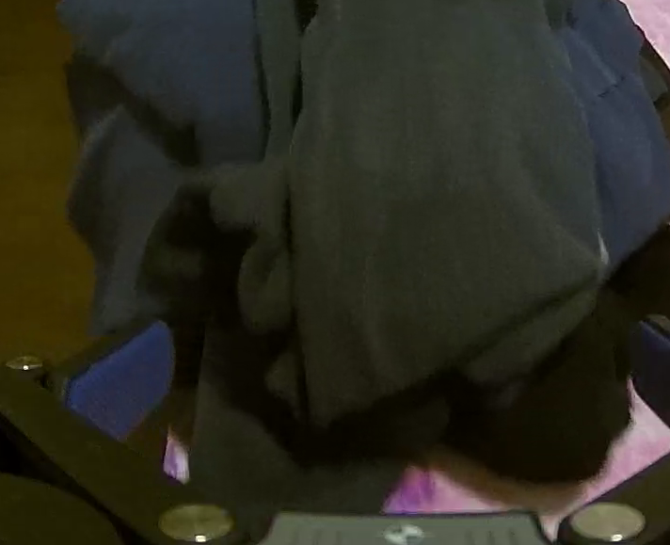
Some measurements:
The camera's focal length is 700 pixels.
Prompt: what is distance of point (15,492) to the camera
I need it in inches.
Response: Point (15,492) lies at roughly 2.6 in from the camera.

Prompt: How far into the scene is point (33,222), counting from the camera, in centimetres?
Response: From where the picture was taken, point (33,222) is about 110.3 cm away.

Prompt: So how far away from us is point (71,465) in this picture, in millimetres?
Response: The z-distance from the camera to point (71,465) is 75 mm.

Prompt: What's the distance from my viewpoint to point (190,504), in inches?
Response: Point (190,504) appears at a camera distance of 2.7 in.

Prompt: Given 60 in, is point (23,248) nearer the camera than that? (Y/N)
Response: Y.

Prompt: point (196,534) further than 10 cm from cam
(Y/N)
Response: N.

